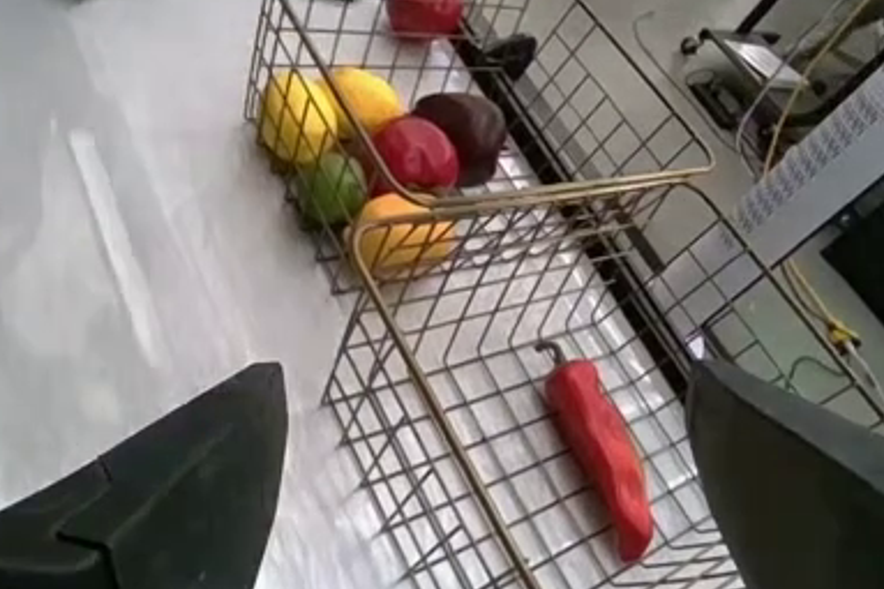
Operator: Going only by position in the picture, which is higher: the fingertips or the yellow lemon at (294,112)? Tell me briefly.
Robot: The yellow lemon at (294,112) is higher in the picture.
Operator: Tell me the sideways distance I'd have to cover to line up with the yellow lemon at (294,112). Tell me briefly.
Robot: 9.3 centimetres left, more or less.
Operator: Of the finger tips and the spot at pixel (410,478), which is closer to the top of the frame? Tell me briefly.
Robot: The finger tips are nearer the top of the frame than the spot at pixel (410,478).
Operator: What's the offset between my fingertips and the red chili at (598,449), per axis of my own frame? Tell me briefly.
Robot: Roughly 10.2 centimetres right, 21.0 centimetres down and 29.5 centimetres forward.
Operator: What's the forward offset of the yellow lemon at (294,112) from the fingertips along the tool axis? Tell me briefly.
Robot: Estimated 41.4 centimetres.
